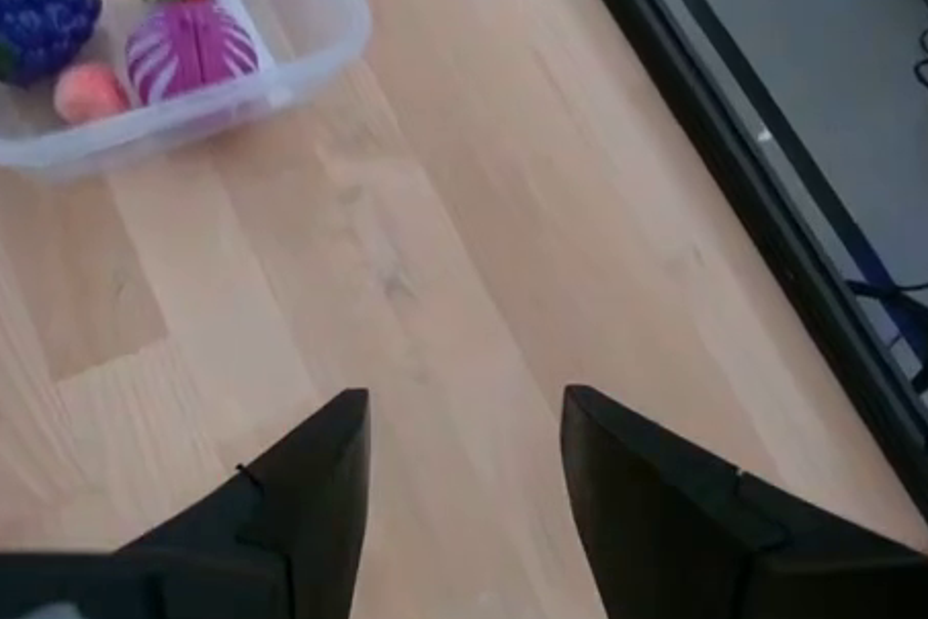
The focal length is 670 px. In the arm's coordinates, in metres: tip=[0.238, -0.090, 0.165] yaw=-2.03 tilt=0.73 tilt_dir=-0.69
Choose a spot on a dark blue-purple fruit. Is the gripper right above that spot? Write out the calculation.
Dark blue-purple fruit: at (21, 17)
Going straight down, the gripper lands at: (339, 492)
Gap right in the image ≈ -0.138 m
Gap up in the image ≈ 0.175 m
Image right, in the arm's axes = (cos(yaw), sin(yaw)) = (cos(-2.03), sin(-2.03)) = (-0.443, -0.896)
Image up, in the arm's axes = (-sin(yaw), cos(yaw)) = (0.896, -0.443)
Move = gap right · image right + gap up · image up = -0.138 · (-0.443, -0.896) + 0.175 · (0.896, -0.443) = (0.218, 0.046) m
New position = tip + move = (0.238, -0.090) + (0.218, 0.046) = (0.456, -0.044) m
Distance to move = √(0.218² + 0.046²) = 0.223 m
Lined up (within 0.02 m)? 0.223 ≥ 0.02, so no
